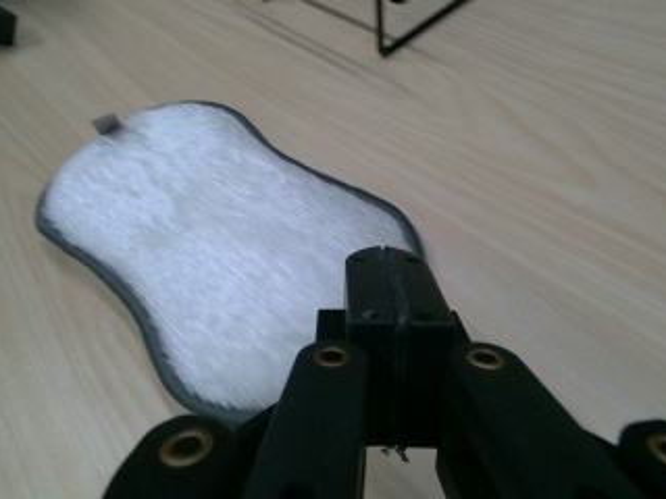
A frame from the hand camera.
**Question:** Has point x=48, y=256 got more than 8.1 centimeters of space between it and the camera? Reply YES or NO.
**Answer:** YES

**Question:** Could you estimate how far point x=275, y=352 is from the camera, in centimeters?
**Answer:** 14.6 centimeters

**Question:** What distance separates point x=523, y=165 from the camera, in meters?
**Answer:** 0.188 meters

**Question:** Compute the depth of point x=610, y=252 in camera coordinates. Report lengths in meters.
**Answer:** 0.161 meters

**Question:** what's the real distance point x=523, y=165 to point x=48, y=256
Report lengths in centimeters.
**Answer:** 20.3 centimeters

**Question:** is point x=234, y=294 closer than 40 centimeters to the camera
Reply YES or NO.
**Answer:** YES

